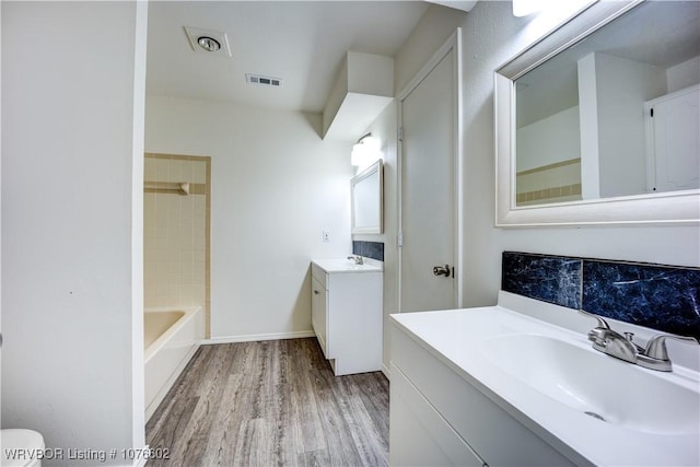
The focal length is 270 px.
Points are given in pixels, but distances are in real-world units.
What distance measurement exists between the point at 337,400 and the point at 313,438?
353mm

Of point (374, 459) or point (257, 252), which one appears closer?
point (374, 459)

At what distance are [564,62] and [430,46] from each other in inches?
37.7

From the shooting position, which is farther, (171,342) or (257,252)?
(257,252)

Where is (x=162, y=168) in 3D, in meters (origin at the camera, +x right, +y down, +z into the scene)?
(-1.85, -0.64, 2.65)

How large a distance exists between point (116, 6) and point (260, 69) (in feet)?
3.67

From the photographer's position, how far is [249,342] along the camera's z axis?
2.78m

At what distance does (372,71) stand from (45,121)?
1.85 metres

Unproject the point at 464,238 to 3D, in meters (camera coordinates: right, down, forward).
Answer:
(0.55, 0.03, 1.29)

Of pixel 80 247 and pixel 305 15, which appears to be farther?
pixel 305 15

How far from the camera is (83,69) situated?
113 cm

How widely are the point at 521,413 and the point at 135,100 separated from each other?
1.68 m

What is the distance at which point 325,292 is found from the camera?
217 centimetres

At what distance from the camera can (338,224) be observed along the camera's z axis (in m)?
3.06

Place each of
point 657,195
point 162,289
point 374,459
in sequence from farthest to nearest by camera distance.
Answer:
point 162,289, point 374,459, point 657,195

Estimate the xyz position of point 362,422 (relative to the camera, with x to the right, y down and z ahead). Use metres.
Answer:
(0.07, 1.12, 1.59)

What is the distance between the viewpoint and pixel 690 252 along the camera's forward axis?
1.91 ft

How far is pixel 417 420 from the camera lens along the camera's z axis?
0.81 m

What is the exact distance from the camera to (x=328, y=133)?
2830 mm

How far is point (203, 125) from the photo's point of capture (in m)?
2.72

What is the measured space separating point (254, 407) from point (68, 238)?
53.9 inches

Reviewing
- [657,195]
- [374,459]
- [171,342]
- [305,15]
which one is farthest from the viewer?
[171,342]

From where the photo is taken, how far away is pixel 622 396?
1.95 ft
